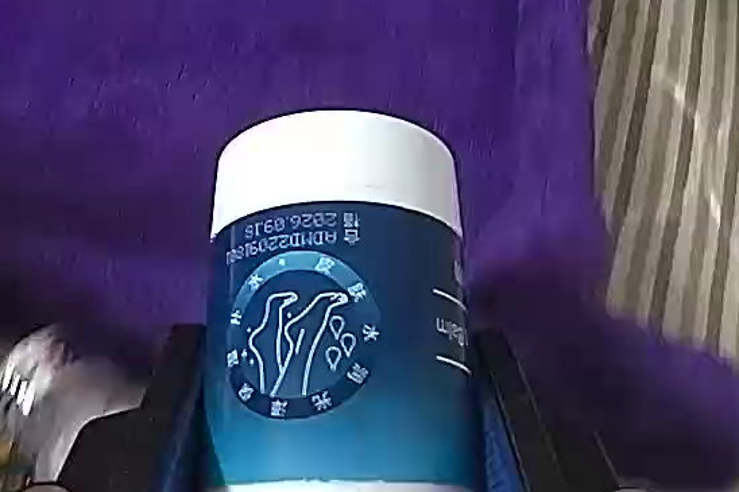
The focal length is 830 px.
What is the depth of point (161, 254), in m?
0.204
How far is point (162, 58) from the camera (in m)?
0.244
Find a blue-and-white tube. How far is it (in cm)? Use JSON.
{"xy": [340, 398], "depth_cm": 9.1}
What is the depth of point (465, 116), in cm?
22.6
